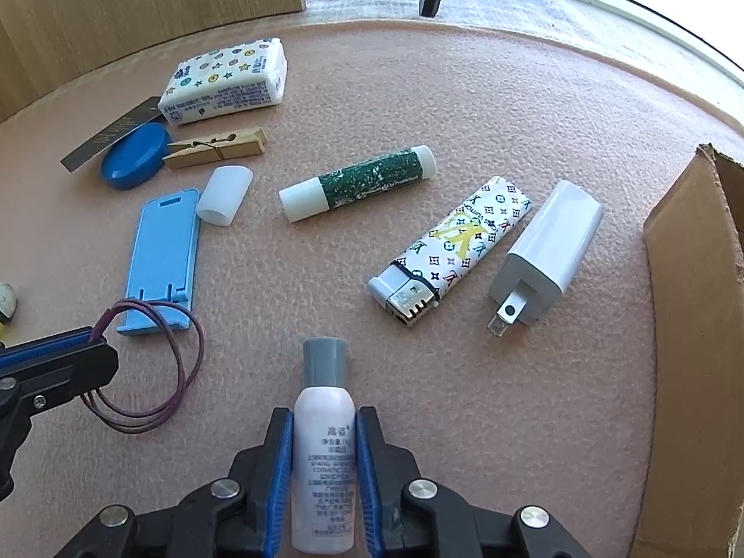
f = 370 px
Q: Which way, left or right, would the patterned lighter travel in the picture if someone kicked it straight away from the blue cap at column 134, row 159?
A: right
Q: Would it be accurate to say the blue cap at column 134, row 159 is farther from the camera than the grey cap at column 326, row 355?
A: yes
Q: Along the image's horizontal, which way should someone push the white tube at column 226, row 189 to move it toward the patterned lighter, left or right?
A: right
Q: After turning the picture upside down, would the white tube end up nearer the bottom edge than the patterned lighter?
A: yes
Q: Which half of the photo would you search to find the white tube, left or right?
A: left
